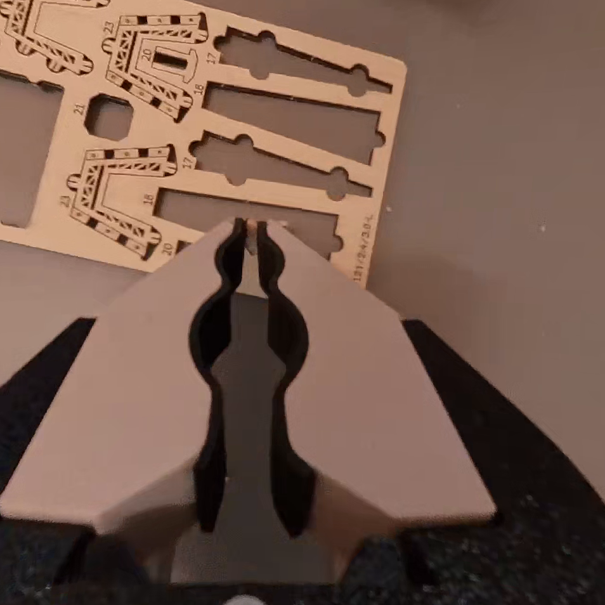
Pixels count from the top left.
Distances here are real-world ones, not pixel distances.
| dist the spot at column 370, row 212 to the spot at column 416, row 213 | 1.7 centimeters |
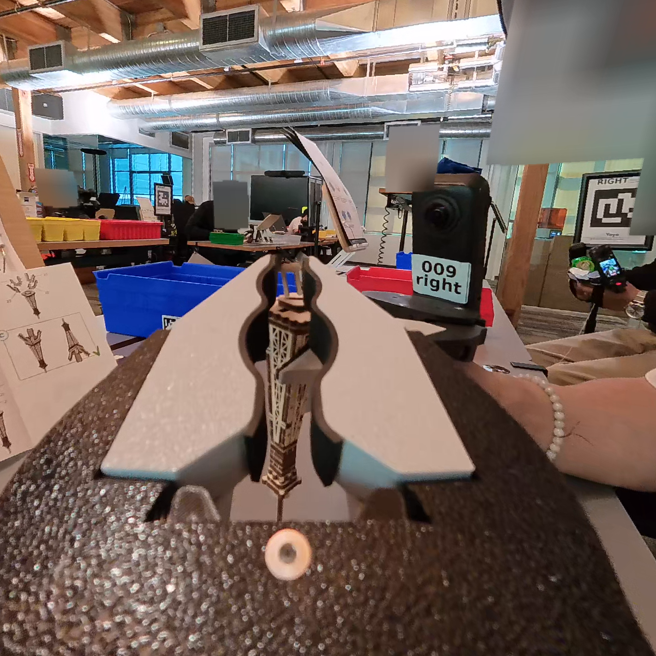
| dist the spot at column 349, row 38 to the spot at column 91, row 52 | 295.4 centimeters |
